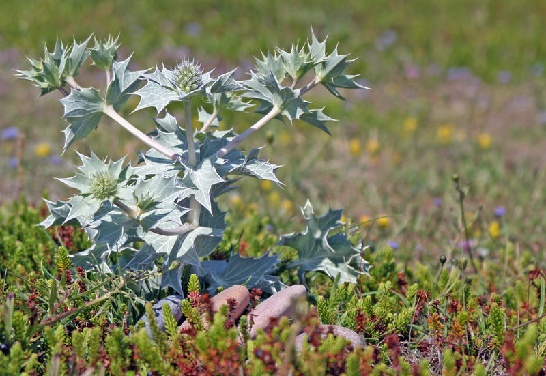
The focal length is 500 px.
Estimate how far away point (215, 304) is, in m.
2.031
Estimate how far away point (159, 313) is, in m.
2.035
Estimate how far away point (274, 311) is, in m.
2.043
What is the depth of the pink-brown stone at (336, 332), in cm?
194.8
